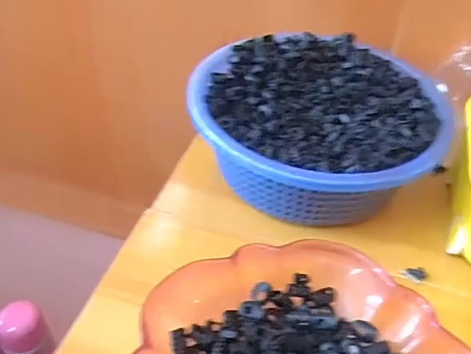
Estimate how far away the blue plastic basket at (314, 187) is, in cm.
54.6
